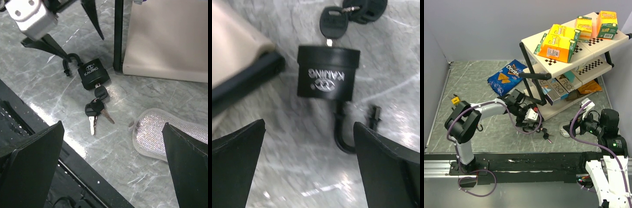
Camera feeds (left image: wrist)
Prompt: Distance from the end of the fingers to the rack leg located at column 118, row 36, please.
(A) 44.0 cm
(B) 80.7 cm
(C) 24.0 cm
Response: C

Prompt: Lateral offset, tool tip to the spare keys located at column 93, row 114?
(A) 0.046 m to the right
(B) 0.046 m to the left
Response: B

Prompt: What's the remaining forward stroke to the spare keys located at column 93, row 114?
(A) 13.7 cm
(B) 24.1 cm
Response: A

